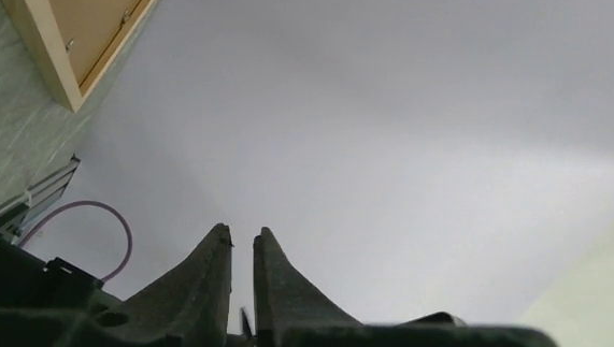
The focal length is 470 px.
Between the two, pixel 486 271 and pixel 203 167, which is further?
pixel 486 271

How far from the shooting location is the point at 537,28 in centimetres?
76.4

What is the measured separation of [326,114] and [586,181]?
18.34 inches

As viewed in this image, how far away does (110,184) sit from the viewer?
2.351 feet

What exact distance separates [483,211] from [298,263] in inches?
12.90

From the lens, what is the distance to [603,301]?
35.35 inches

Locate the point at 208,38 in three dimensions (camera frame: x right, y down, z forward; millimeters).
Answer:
(-150, -204, 691)

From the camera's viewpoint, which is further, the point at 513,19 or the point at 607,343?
the point at 607,343

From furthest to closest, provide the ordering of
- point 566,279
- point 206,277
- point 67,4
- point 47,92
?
1. point 566,279
2. point 47,92
3. point 67,4
4. point 206,277

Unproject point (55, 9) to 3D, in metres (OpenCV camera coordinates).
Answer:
(-0.163, -0.107, 0.285)

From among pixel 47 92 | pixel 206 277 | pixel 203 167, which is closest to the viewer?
pixel 206 277

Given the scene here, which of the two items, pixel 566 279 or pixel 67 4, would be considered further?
pixel 566 279

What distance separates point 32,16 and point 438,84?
634 millimetres

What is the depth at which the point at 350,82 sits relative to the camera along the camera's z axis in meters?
0.738

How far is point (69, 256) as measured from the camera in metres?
0.728

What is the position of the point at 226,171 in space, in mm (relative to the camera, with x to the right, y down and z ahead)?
(-131, -3, 739)

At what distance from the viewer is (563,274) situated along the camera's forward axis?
873mm

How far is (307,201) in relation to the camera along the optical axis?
770 millimetres

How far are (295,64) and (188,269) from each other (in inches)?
25.47

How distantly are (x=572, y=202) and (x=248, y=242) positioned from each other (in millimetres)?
560

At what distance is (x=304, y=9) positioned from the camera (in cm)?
70.3

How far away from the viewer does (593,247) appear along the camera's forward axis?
2.847 ft

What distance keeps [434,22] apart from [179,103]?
414 millimetres
